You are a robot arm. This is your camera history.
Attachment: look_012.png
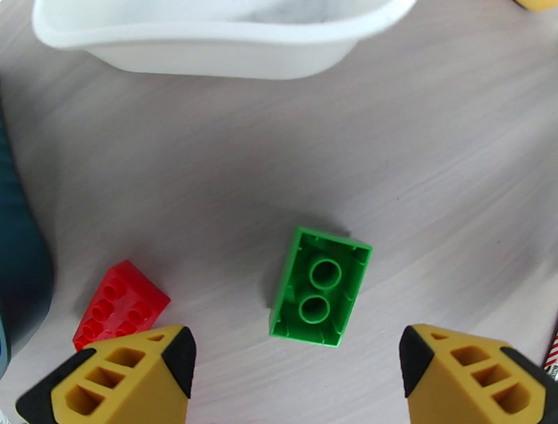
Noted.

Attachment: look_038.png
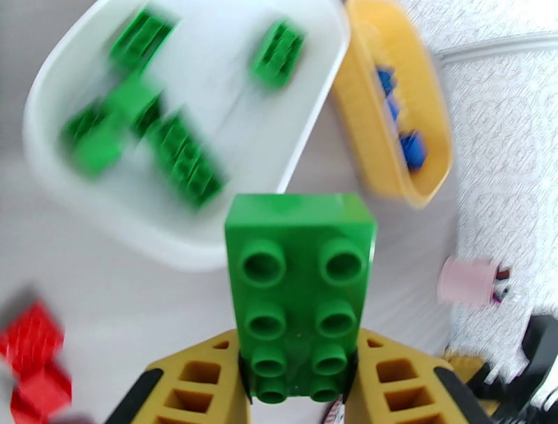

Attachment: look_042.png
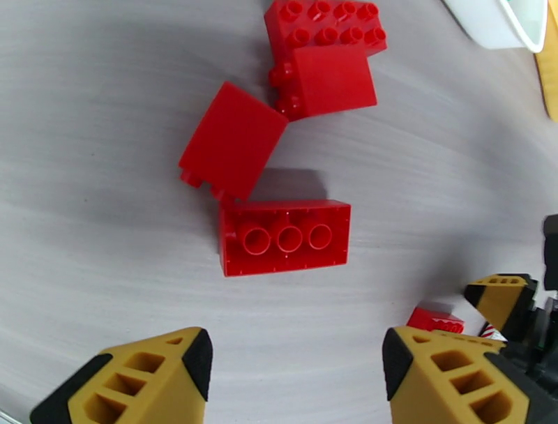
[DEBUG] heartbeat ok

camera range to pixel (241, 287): 0.155 meters
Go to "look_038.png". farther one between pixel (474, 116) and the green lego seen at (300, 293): pixel (474, 116)
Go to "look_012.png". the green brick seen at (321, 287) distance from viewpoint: 0.110 meters
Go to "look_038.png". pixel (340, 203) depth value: 0.070 meters
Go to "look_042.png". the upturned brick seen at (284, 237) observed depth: 0.138 meters
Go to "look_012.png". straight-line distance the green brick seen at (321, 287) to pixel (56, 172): 0.148 meters
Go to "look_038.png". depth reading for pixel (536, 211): 0.448 meters
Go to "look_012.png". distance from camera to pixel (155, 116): 0.124 meters
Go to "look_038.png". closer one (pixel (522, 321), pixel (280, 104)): pixel (280, 104)
